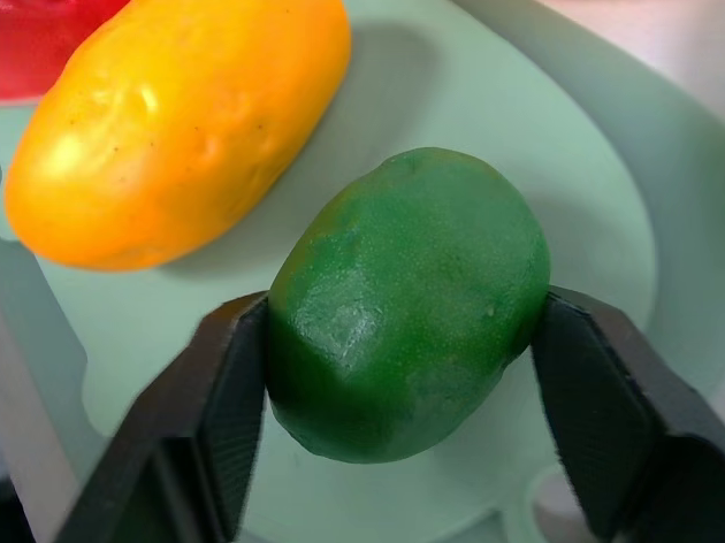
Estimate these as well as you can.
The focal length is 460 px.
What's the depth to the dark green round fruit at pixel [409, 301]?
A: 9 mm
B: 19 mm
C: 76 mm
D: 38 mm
C: 76 mm
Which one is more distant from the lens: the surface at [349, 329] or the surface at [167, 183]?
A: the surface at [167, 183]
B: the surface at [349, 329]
A: the surface at [167, 183]
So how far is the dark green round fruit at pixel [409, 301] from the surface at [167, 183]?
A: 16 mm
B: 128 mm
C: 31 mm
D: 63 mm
D: 63 mm
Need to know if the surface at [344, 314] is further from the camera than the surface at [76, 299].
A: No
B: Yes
A: No
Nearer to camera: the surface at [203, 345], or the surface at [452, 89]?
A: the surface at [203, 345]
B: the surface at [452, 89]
A: the surface at [203, 345]
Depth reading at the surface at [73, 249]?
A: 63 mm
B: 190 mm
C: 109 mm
C: 109 mm
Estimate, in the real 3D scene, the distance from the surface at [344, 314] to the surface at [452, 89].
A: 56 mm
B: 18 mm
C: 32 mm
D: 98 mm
D: 98 mm
